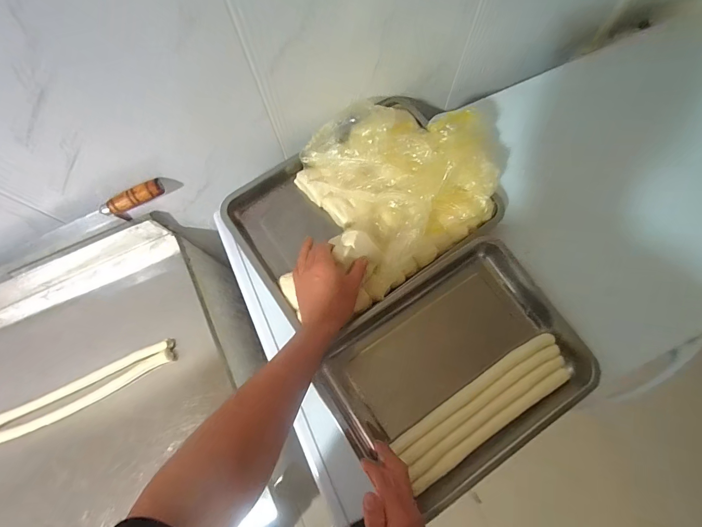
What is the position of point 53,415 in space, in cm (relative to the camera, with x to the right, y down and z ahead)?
(-55.6, 28.4, 62.8)

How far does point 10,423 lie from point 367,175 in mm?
793

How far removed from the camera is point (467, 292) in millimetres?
600

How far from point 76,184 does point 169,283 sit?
0.283 m

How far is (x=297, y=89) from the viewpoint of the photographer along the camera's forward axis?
54.3cm

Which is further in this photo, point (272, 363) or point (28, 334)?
point (28, 334)

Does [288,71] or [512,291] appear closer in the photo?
[288,71]

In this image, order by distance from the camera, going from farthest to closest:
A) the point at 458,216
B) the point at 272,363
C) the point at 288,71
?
1. the point at 458,216
2. the point at 288,71
3. the point at 272,363

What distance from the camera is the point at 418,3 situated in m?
0.508

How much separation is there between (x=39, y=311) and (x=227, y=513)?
27.73 inches

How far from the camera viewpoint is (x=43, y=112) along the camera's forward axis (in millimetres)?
423

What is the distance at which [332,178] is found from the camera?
60.4cm

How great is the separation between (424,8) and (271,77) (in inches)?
10.23

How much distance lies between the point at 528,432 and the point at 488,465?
0.256ft

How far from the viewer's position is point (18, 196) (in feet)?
1.697

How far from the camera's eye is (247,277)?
626 millimetres

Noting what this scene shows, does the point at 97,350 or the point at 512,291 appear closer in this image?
the point at 512,291

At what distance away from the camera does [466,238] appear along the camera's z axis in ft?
1.909

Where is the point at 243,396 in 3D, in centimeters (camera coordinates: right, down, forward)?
(-11.9, 14.7, 37.3)

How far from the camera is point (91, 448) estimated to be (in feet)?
2.139

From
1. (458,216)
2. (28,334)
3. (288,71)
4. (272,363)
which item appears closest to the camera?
(272,363)

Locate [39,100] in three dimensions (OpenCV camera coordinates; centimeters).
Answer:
(-37.8, -19.9, 40.8)

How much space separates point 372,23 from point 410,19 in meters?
0.065
